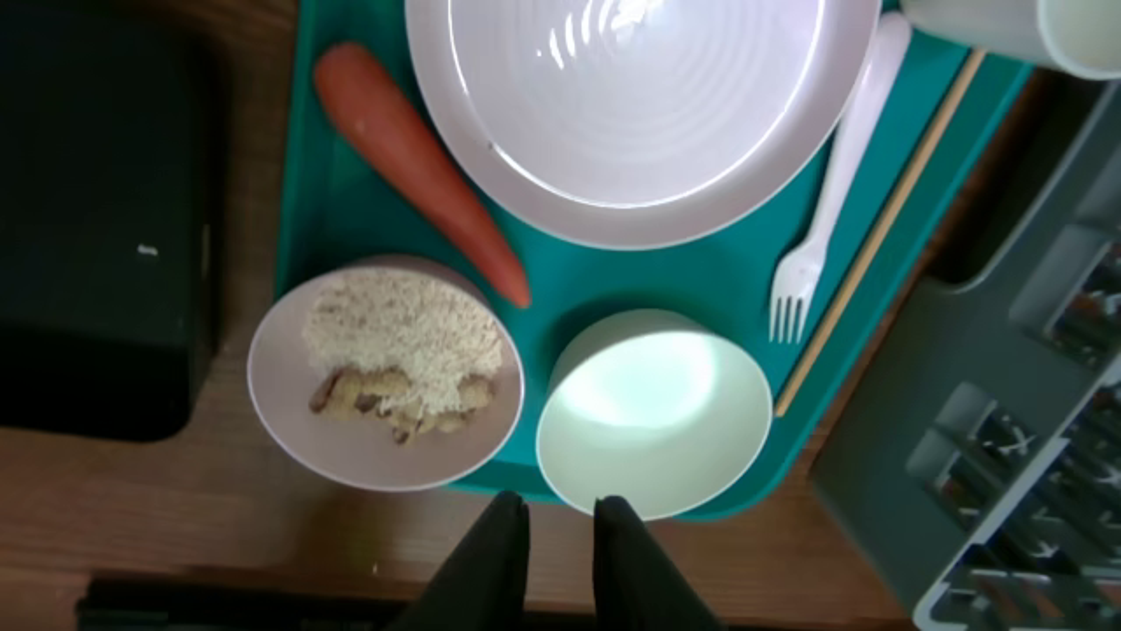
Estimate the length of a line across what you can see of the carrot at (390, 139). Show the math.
Real span ≈ 12.5 cm
Opposite edges: (327, 53), (507, 299)
Span in the image = √((507 − 327)² + (299 − 53)²) = 305 px
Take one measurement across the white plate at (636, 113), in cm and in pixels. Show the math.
Real span ≈ 17.0 cm
Opposite edges: (437, 124), (834, 124)
Span in the image = 834 − 437 = 397 px
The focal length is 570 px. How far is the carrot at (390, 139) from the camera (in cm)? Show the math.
Distance = focal length × real span ÷ span in the image = 570 × 12.5 ÷ 305 = 23.4 cm
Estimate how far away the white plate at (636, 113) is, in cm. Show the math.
Distance = focal length × real span ÷ span in the image = 570 × 17.0 ÷ 397 = 24.4 cm
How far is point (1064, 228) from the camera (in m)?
0.252
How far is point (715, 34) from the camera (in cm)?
24.0
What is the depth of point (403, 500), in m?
0.352
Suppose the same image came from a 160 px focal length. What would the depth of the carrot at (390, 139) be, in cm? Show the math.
Distance = focal length × real span ÷ span in the image = 160 × 12.5 ÷ 305 = 6.6 cm
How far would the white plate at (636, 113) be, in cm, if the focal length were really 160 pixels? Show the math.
Distance = focal length × real span ÷ span in the image = 160 × 17.0 ÷ 397 = 6.9 cm
